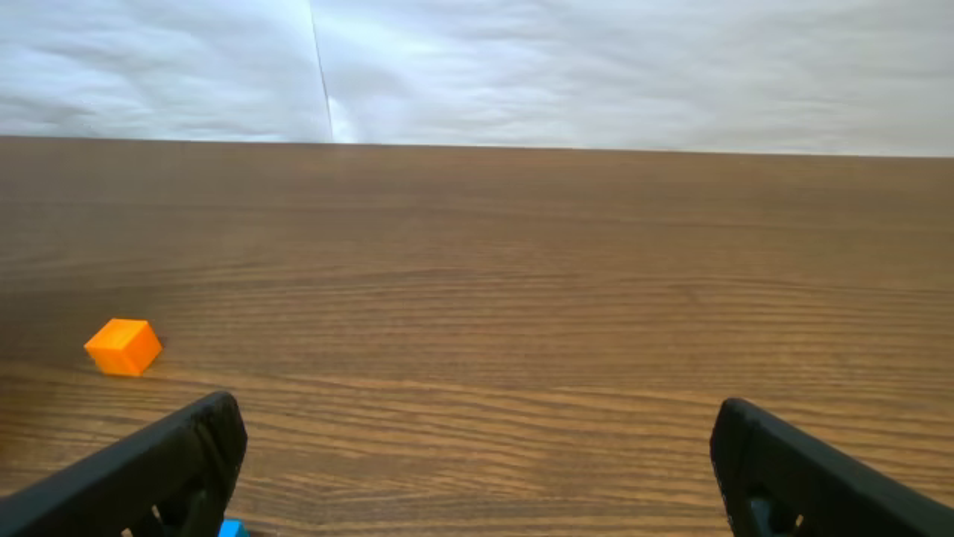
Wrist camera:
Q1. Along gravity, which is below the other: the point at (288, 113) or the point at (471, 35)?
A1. The point at (288, 113).

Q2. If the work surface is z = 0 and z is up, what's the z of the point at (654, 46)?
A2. Roughly 12.2 cm.

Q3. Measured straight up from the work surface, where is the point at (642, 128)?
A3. Roughly 2.8 cm.

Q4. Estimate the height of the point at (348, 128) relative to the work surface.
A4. Roughly 2.0 cm.

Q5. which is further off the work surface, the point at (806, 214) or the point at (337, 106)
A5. The point at (337, 106).

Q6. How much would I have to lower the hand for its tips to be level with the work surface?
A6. Roughly 16.0 cm.

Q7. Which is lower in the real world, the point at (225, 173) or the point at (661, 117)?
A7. The point at (225, 173).

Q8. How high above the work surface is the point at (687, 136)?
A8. Roughly 2.0 cm.

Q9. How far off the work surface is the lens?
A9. Roughly 24.4 cm.

